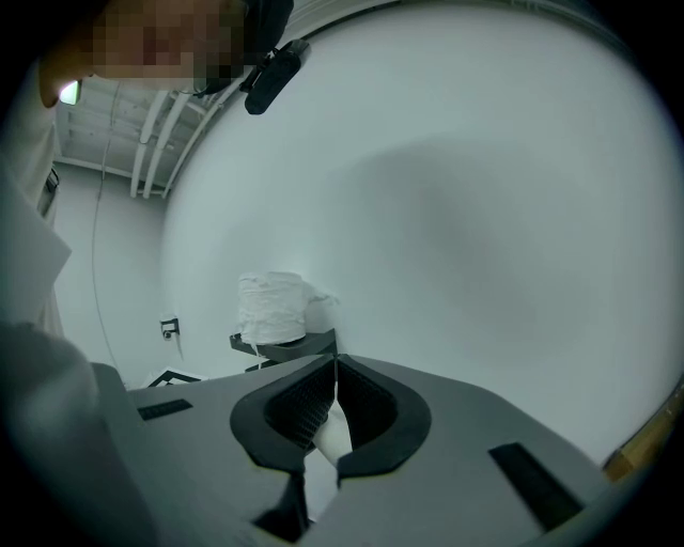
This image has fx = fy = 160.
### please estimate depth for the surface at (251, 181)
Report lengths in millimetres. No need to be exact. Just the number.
373

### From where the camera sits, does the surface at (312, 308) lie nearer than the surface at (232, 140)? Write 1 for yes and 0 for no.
1

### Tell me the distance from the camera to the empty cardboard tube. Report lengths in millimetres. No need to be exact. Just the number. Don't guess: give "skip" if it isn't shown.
skip

